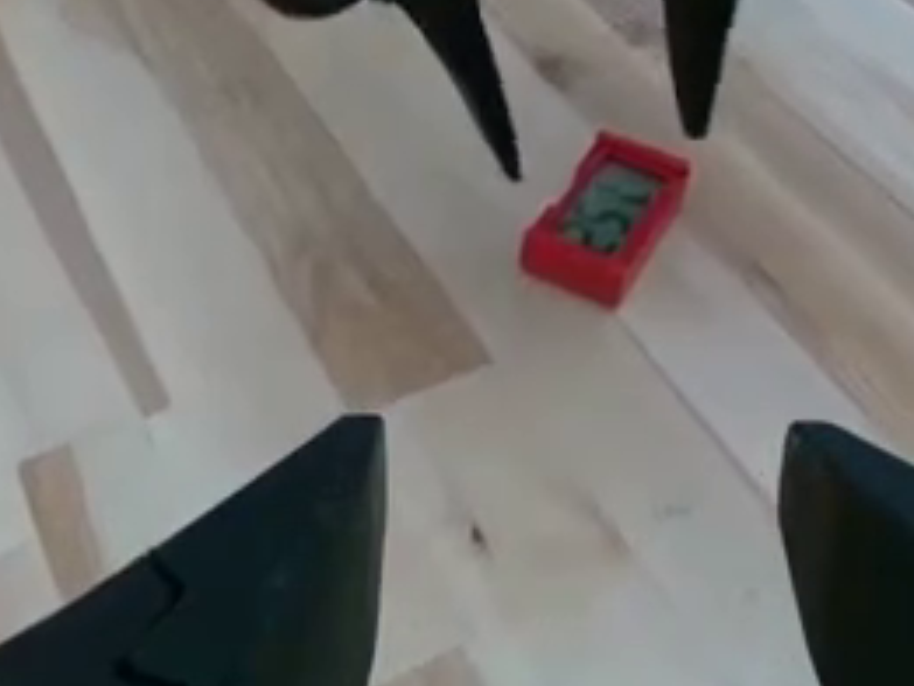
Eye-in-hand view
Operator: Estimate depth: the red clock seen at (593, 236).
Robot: It's about 0.354 metres away.
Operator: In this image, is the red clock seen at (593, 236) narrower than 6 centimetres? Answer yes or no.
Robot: Yes.
